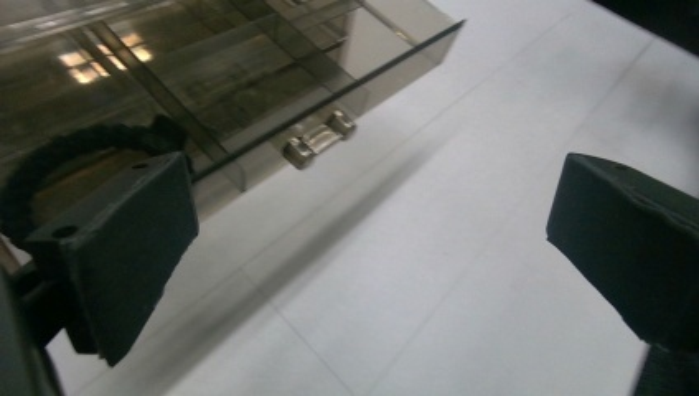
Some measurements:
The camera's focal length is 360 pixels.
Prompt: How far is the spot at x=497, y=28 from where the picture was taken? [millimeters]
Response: 384

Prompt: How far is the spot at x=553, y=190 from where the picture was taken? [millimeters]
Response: 271

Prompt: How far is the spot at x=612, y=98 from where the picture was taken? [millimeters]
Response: 355

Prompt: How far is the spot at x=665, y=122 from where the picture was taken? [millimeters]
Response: 348

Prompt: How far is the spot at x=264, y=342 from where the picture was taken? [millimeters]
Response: 176

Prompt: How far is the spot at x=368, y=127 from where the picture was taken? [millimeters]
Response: 267

